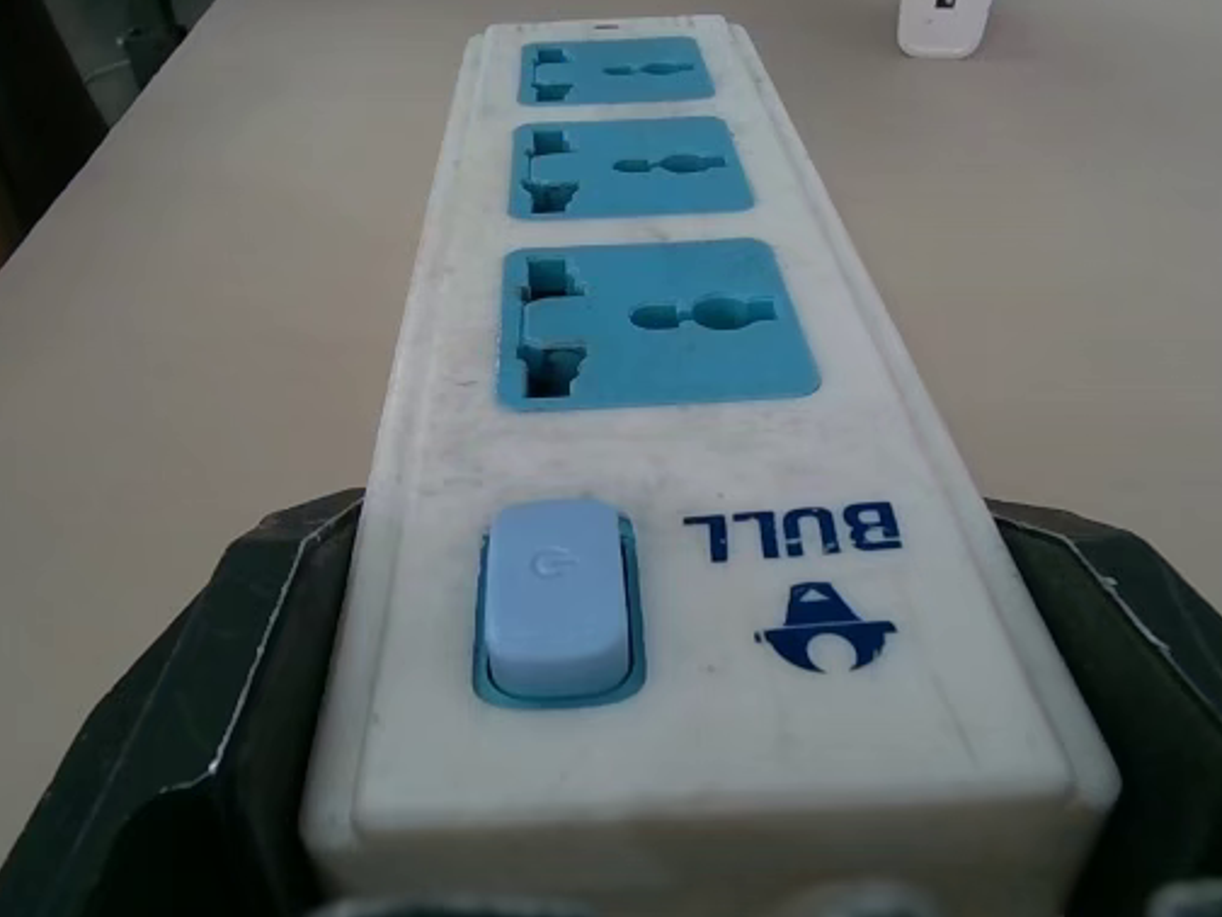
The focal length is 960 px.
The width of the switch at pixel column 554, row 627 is 0.4 inches.
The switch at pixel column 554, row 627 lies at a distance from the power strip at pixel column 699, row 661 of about 0.4 inches.
